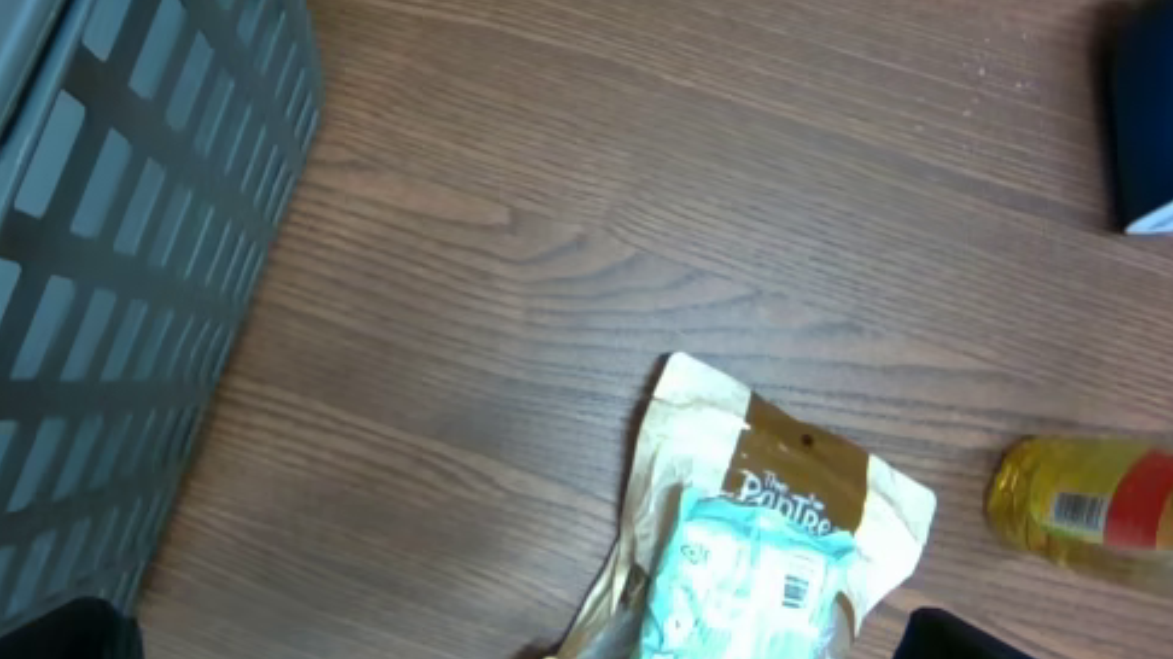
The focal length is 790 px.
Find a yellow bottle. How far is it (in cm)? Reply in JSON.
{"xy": [1140, 512], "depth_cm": 31.2}
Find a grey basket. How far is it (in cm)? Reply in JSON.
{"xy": [25, 114], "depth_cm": 14.0}
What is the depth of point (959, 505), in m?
0.393
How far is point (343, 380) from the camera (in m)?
0.394
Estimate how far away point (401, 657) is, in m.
0.387
